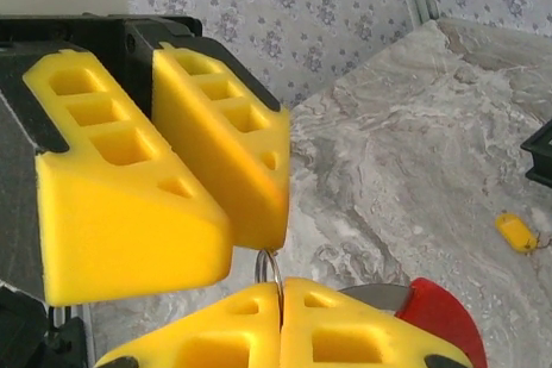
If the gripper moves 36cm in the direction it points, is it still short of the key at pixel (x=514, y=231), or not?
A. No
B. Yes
A.

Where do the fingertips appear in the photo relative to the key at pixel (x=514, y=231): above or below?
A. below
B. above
A.

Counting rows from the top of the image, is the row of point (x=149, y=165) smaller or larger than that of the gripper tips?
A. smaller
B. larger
A.

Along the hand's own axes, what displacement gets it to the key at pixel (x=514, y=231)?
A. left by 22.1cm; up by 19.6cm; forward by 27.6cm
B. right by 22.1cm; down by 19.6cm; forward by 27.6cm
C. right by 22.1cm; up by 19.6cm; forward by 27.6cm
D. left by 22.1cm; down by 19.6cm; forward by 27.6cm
B.

